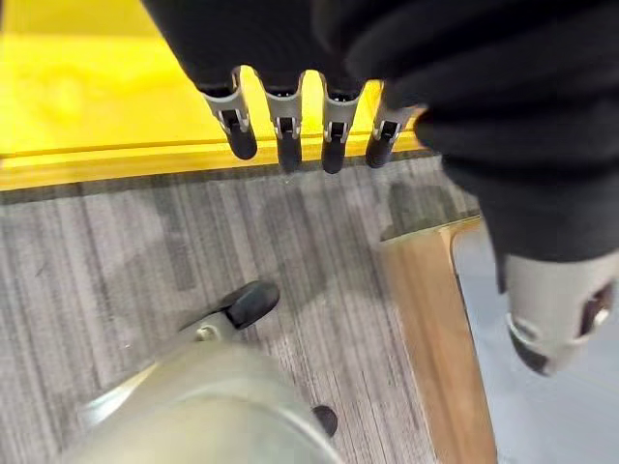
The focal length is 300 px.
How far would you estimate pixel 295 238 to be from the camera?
63.4cm

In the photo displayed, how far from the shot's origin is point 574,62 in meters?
0.048

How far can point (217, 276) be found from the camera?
57.4 centimetres

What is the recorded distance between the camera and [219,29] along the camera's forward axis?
66 millimetres

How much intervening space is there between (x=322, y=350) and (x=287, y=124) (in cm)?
56.6

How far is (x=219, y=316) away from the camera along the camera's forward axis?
538mm

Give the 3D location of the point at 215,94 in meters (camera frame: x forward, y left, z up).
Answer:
(0.099, 0.033, 0.051)

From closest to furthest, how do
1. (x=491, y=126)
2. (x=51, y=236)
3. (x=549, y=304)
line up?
(x=491, y=126)
(x=549, y=304)
(x=51, y=236)

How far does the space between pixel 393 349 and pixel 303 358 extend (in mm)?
210

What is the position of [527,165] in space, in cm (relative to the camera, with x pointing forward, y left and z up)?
(6.4, -4.5, 1.8)

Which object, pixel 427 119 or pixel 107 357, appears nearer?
pixel 427 119

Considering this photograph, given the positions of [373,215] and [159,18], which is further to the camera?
[373,215]

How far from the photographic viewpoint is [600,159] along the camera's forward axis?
2.38 inches

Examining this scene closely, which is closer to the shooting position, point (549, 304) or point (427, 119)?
point (427, 119)

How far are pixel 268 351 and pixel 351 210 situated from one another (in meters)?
0.350

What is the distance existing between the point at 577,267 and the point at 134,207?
61.5 cm

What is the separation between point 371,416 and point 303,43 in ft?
2.388

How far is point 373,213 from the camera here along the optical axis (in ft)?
2.295

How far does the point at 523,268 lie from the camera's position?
0.097 m

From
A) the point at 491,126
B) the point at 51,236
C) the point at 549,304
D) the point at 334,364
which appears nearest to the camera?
the point at 491,126

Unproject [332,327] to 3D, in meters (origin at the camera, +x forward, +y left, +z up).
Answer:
(0.644, -0.034, -0.165)

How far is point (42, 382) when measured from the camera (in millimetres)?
478

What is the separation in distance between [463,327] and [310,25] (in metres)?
0.546
